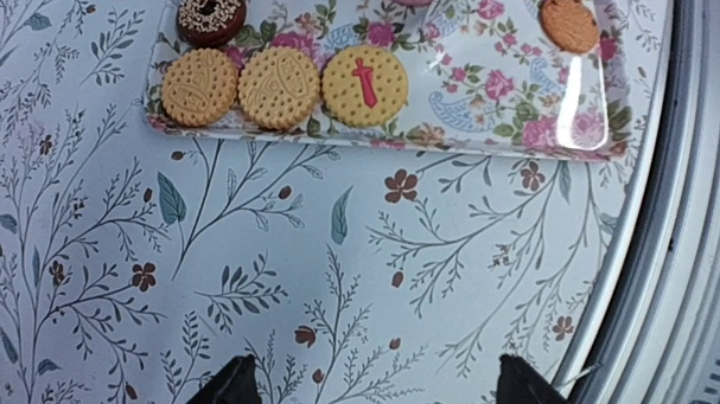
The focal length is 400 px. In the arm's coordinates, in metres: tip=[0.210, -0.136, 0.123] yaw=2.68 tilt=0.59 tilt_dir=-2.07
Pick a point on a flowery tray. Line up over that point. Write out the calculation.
Flowery tray: at (494, 89)
Spot straight below the gripper: (371, 301)
Gap right in the picture ≈ 0.071 m
Gap up in the picture ≈ 0.119 m
Picture right, in the arm's axes = (cos(yaw), sin(yaw)) = (cos(2.68), sin(2.68)) = (-0.895, 0.445)
Picture up, in the arm's axes = (-sin(yaw), cos(yaw)) = (-0.445, -0.895)
Move = gap right · picture right + gap up · picture up = 0.071 · (-0.895, 0.445) + 0.119 · (-0.445, -0.895) = (-0.116, -0.075) m
Goal = tip + move = (0.210, -0.136) + (-0.116, -0.075) = (0.094, -0.211) m
Length of the move = √((-0.116)² + (-0.075)²) = 0.138 m
Lined up to begin with (within 0.02 m)? 0.138 ≥ 0.02, so no
